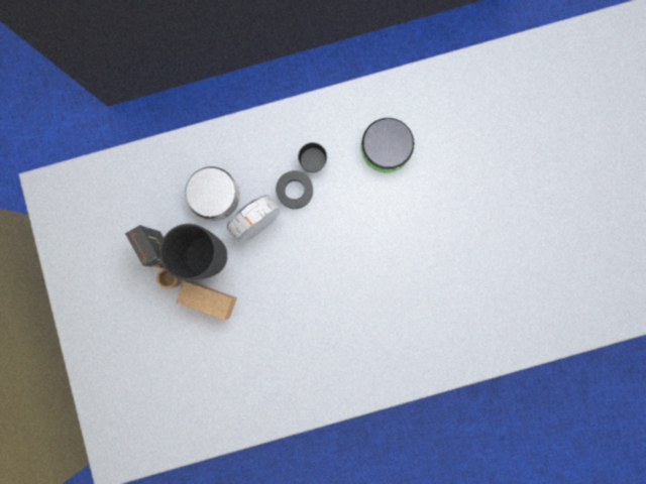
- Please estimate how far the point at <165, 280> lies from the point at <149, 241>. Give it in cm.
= 11.0
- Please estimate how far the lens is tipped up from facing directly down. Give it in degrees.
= 4
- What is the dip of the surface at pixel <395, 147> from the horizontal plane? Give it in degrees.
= 0
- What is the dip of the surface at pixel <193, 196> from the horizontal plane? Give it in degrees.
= 1
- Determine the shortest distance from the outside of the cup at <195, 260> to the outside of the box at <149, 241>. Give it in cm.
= 0.8
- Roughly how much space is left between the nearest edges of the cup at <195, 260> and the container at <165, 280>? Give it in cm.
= 1.1
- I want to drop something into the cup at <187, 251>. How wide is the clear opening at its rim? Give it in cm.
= 7.5
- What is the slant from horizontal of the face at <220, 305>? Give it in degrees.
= 0
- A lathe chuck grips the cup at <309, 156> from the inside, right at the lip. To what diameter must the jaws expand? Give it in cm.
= 4.5
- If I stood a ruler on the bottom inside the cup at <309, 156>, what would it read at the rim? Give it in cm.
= 2.6
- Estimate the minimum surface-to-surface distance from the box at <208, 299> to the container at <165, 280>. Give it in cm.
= 1.3
